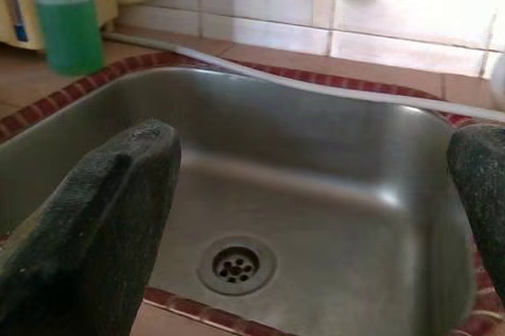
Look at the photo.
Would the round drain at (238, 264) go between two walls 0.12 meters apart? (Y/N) Y
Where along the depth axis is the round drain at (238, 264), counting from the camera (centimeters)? I'd estimate 45.2 centimeters.
